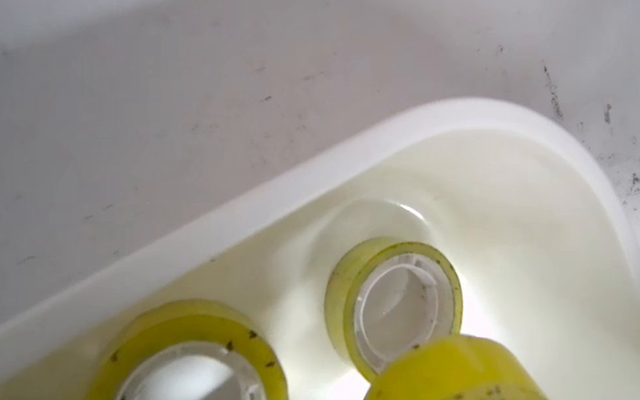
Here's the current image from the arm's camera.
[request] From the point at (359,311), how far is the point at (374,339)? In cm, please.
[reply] 1.4
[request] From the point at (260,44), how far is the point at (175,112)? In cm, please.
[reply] 3.1
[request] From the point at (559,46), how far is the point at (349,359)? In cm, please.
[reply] 14.2
